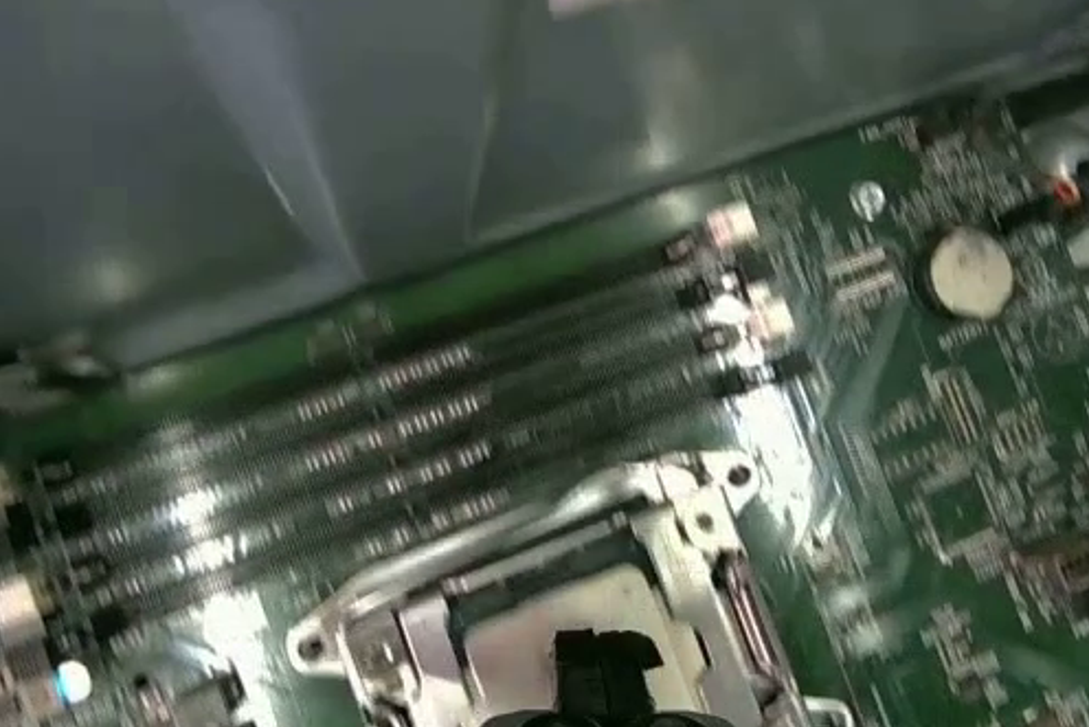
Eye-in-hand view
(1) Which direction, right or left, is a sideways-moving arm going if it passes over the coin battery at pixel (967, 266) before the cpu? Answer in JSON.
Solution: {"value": "left"}
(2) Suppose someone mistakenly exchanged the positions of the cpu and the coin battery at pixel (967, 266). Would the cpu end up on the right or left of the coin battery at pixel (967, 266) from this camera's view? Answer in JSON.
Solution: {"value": "right"}
